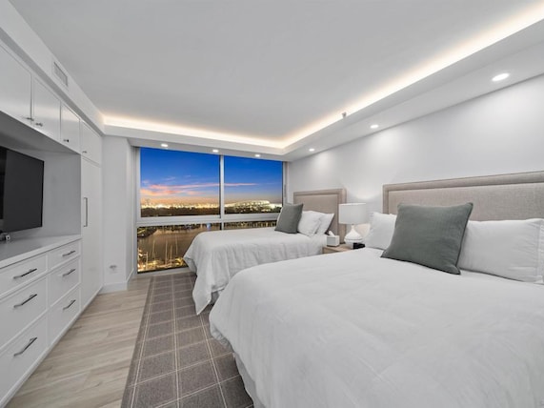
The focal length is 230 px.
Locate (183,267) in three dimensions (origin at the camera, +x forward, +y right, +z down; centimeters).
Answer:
(441, -168, 122)

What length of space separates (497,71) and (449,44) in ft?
1.43

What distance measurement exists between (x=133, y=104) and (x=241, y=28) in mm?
1949

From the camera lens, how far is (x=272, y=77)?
2241 millimetres

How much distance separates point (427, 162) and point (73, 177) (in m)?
3.92

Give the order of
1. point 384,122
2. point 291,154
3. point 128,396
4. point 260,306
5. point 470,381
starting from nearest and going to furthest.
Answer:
point 470,381, point 260,306, point 128,396, point 384,122, point 291,154

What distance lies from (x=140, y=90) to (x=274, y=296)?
261 cm

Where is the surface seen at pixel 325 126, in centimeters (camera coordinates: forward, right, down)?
(352, 85, -122)

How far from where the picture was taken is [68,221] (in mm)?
2525

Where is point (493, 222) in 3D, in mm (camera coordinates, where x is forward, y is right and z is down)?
(1652, 1703, 143)

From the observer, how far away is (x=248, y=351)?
1.22m

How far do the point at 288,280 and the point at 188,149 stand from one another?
3.43 metres

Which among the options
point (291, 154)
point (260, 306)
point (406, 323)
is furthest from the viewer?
point (291, 154)

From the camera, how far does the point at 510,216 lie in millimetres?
1748

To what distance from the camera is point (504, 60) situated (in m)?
1.56

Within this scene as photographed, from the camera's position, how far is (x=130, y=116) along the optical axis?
10.7ft

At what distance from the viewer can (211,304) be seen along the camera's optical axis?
2916 mm

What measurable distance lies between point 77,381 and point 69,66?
8.38 ft

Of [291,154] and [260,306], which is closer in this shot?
[260,306]

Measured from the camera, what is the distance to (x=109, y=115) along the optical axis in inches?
127

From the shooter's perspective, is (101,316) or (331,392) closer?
(331,392)

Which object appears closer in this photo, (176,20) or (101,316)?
(176,20)

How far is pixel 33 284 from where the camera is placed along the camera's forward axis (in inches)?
66.6
